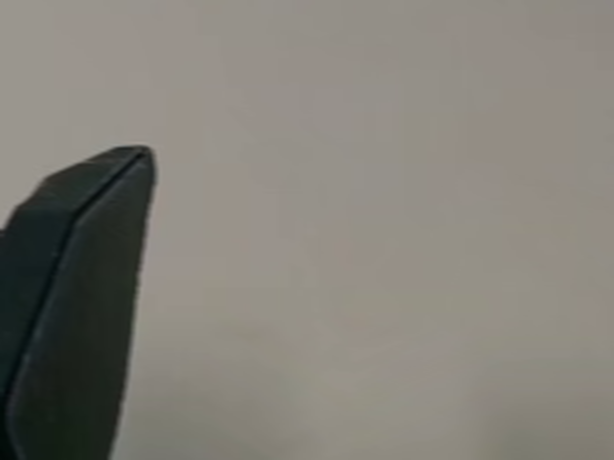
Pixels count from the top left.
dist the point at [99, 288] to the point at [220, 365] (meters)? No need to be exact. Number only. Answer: 0.07
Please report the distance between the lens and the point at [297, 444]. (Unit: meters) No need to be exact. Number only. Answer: 0.16
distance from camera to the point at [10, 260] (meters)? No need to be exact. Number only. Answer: 0.09
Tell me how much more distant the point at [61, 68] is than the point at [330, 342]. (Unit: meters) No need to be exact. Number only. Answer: 0.04
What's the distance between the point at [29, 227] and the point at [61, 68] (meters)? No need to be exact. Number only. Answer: 0.14
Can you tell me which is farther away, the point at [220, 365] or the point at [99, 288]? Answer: point at [220, 365]
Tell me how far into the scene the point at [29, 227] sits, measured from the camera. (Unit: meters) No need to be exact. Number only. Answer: 0.10
